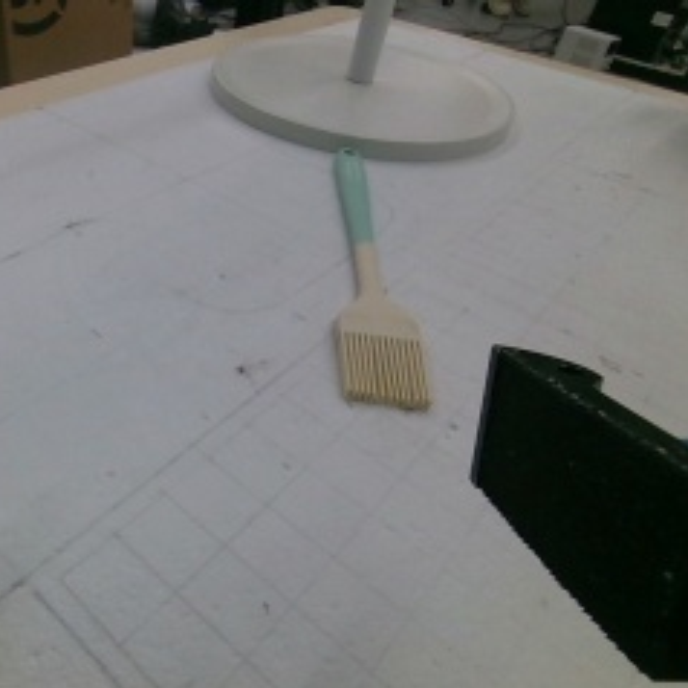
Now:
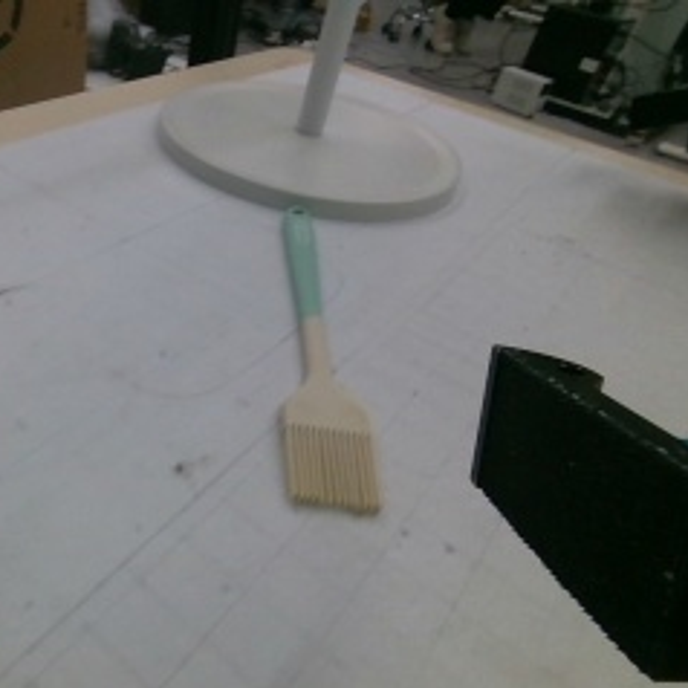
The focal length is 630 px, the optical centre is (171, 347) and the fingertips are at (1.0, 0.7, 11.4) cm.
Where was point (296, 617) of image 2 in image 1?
[351, 490]
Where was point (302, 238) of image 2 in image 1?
[353, 176]
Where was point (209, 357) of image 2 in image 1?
[266, 278]
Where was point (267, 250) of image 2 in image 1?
[320, 187]
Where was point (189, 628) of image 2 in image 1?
[254, 495]
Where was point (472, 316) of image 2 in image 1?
[524, 244]
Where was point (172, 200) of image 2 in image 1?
[227, 145]
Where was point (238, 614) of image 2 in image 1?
[298, 486]
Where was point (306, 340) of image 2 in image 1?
[358, 264]
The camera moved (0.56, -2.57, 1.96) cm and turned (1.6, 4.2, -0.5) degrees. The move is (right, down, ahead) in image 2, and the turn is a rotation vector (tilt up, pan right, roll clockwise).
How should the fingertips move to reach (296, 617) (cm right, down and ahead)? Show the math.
Match in image 1: (351, 490)
Lens distortion: small
Without the rotation = (351, 490) rotated by (-1.6, -4.2, 0.5) degrees = (302, 507)
Disparity in y = 507 − 617 = -110 px
Pixels from centre = 507 − 347 = 160 px
Depth = (focal length × move down − pixels from centre × move ahead) / disparity = (630 × (-2.57) − 160 × 1.96) / (-110) = (-1619.1 − 313.6) / (-110) = -1932.7 / (-110) = 17.6 cm
Right of the camera = (x − centre x) × depth / focal length = (296 − 171) × 17.6 / 630 = 3.5 cm
Down from the camera = (y − centre y) × depth / focal length = (617 − 347) × 17.6 / 630 = 7.5 cm
Offset = (right, down, depth) − fingertips = (3.5, 7.5, 17.6) − (1.0, 0.7, 11.4) = (2.5, 6.8, 6.2) cm
Between the fingers? no
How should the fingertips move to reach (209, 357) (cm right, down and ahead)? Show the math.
Match in image 1: (266, 278)
Lens distortion: small
Without the rotation = (266, 278) rotated by (-1.6, -4.2, 0.5) degrees = (220, 297)
Disparity in y = 297 − 357 = -60 px
Pixels from centre = 297 − 347 = -50 px
Depth = (focal length × move down − pixels from centre × move ahead) / disparity = (630 × (-2.57) − (-50) × 1.96) / (-60) = (-1619.1 − (-98)) / (-60) = -1521.1 / (-60) = 25.4 cm
Right of the camera = (x − centre x) × depth / focal length = (209 − 171) × 25.4 / 630 = 1.5 cm
Down from the camera = (y − centre y) × depth / focal length = (357 − 347) × 25.4 / 630 = 0.4 cm
Offset = (right, down, depth) − fingertips = (1.5, 0.4, 25.4) − (1.0, 0.7, 11.4) = (0.5, -0.3, 14.0) cm
Between the fingers? no
